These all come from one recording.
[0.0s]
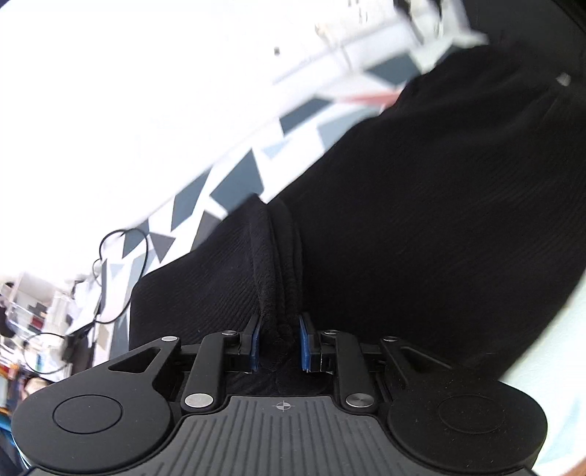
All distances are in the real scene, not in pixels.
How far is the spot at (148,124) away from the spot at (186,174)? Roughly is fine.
148 mm
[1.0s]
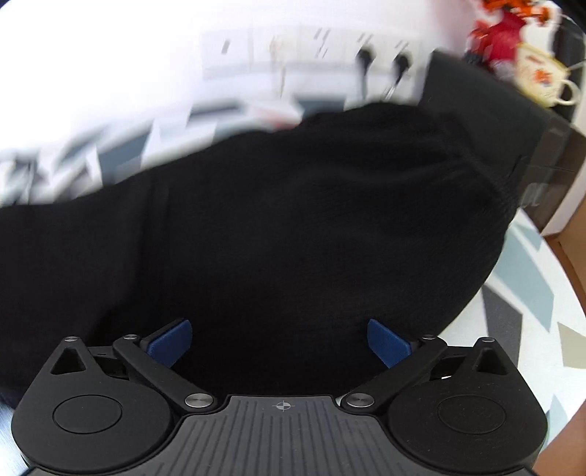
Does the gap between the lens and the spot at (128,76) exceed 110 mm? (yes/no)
yes
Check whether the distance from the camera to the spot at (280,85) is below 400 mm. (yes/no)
yes
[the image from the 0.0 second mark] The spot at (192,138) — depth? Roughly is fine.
513 mm
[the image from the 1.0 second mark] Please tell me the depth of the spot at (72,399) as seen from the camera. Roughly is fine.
45 mm
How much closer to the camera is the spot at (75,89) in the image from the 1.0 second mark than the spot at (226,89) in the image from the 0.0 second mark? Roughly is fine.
222 mm
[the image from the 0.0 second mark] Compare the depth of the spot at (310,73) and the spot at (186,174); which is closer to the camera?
the spot at (310,73)
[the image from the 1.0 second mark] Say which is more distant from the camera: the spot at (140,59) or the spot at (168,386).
the spot at (140,59)
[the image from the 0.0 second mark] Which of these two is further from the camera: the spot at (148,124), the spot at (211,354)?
the spot at (148,124)
